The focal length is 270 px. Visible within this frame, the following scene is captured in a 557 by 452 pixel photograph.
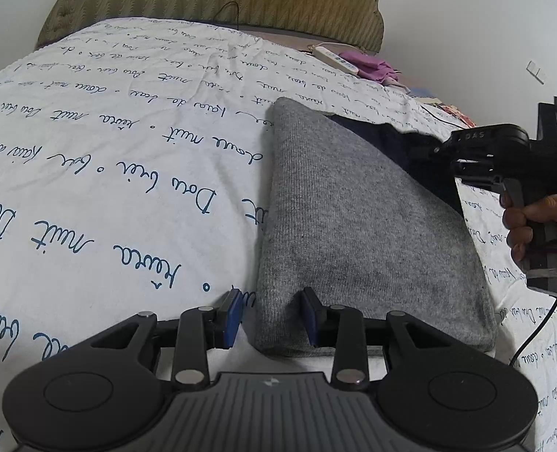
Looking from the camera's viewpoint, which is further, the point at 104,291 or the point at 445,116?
the point at 445,116

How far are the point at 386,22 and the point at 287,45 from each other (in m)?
1.48

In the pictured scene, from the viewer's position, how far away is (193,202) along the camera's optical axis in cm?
18.2

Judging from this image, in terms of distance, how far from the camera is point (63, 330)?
0.10m

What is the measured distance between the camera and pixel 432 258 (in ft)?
0.62

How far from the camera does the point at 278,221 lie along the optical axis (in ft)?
0.57

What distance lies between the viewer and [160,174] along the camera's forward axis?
188 mm

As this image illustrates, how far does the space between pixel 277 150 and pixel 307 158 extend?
0.03 m

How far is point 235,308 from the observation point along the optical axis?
119 millimetres

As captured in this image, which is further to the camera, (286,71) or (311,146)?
(286,71)

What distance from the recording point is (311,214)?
0.18m

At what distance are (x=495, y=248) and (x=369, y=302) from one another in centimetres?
30.3

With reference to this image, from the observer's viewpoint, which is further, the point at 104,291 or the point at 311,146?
the point at 311,146

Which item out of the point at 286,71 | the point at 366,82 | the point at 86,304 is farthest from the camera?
the point at 366,82

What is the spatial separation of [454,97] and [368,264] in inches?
82.58

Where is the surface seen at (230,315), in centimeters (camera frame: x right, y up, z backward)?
(-2.0, -3.7, -10.7)

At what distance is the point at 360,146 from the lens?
0.26 metres

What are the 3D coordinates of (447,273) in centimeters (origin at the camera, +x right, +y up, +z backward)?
(13.3, -3.7, -18.4)

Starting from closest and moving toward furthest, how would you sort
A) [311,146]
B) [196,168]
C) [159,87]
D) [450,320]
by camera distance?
[450,320] < [196,168] < [311,146] < [159,87]

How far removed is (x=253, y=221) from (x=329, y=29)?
1.52 m

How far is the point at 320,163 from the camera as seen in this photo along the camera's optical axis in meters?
0.22

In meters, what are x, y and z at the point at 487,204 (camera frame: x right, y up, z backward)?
(0.379, 0.041, -0.391)

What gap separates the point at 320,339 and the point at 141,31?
0.62m
